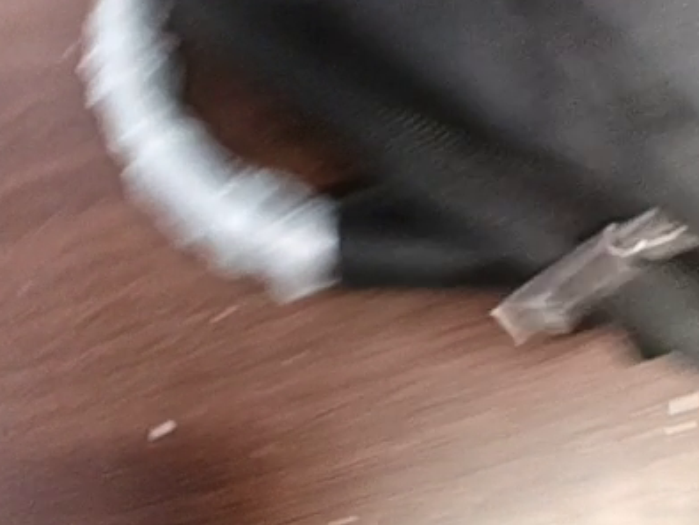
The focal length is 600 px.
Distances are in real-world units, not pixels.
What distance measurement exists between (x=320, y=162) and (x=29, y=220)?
8.0 centimetres

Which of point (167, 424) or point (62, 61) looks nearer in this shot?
point (167, 424)

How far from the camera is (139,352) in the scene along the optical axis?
0.139 meters

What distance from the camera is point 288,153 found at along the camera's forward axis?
157 mm

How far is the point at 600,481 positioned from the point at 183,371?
0.112 m

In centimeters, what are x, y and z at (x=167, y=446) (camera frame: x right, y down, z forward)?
(-4.3, 4.4, 13.3)

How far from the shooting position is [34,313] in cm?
13.7

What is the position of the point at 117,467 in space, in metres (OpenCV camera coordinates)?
(-0.055, 0.049, 0.130)

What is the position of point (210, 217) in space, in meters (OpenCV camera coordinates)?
(-0.031, -0.010, 0.130)

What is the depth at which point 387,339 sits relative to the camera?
147mm

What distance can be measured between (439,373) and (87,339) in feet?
0.288

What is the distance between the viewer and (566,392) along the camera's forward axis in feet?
0.488

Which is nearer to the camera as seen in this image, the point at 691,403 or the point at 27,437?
the point at 27,437

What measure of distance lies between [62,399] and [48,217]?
0.158 feet

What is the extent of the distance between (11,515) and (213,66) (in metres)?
0.133

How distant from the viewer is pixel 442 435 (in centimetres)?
14.2

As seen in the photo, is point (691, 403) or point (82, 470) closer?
point (82, 470)

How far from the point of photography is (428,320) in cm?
14.9

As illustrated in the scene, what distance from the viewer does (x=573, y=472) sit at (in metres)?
0.143

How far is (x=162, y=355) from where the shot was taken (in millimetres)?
139

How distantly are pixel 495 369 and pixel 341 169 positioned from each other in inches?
2.60
